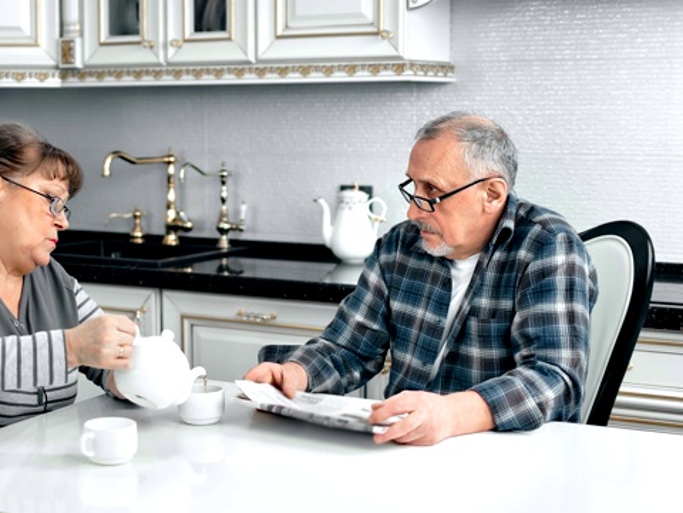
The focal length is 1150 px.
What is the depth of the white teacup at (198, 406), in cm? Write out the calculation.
Edges: (177, 407), (224, 407)
Actual span: about 7.4 cm
Span in pixels = 224 - 177 = 47 px
Depth = focal length * actual span / span in pixels = 1150 * 7.4 / 47 = 181.1 cm
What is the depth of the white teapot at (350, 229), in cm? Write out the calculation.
Edges: (355, 184), (355, 264)
Actual span: about 23.5 cm
Span in pixels = 264 - 184 = 80 px
Depth = focal length * actual span / span in pixels = 1150 * 23.5 / 80 = 337.8 cm
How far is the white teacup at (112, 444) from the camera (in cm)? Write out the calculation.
Edges: (79, 441), (138, 441)
Actual span: about 8.1 cm
Span in pixels = 138 - 79 = 59 px
Depth = focal length * actual span / span in pixels = 1150 * 8.1 / 59 = 157.9 cm
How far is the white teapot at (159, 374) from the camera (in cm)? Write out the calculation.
Edges: (171, 330), (123, 397)
Actual span: about 12.5 cm
Span in pixels = sqrt((171 - 123)^2 + (397 - 330)^2) = 82 px
Depth = focal length * actual span / span in pixels = 1150 * 12.5 / 82 = 175.3 cm
